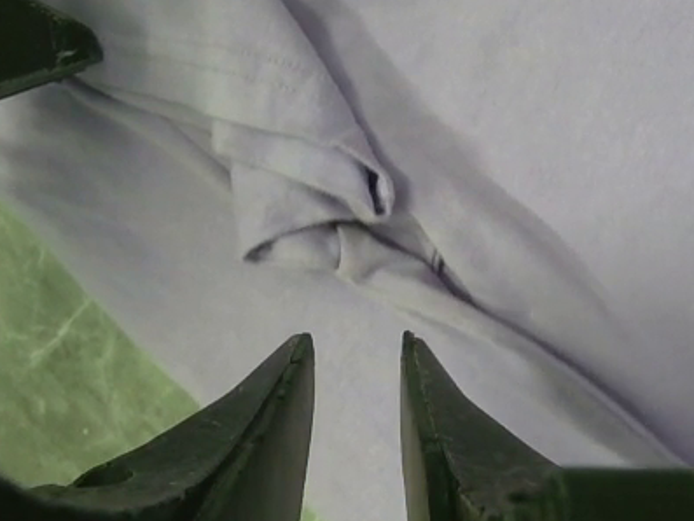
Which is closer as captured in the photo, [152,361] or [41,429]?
[152,361]

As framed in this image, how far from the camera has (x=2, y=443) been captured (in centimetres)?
37.2

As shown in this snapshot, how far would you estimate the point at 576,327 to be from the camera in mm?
181

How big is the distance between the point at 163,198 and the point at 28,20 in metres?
0.076

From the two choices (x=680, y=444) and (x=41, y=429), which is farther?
(x=41, y=429)

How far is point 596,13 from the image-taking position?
16.9 cm

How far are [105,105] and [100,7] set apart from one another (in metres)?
0.046

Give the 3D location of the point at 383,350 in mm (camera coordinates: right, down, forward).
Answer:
(12, 29, 218)

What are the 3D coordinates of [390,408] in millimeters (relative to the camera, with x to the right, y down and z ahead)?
(14, 47, 220)

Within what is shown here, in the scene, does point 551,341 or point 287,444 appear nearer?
point 287,444

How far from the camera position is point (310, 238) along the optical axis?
0.671 ft

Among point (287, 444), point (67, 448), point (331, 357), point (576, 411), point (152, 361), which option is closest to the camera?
point (287, 444)

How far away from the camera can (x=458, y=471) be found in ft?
0.249

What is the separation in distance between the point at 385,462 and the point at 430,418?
137mm

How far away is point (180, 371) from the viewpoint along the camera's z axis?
274 millimetres

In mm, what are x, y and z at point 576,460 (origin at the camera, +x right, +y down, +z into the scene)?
(64, 56, 189)

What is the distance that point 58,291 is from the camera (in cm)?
32.2

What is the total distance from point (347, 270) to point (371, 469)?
73 mm

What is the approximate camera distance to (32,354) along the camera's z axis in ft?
1.124

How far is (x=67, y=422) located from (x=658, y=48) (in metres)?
0.299

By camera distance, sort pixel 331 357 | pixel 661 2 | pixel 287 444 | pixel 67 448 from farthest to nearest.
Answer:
pixel 67 448, pixel 331 357, pixel 661 2, pixel 287 444

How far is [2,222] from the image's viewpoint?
1.123 ft

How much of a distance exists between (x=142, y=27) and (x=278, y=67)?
0.216ft
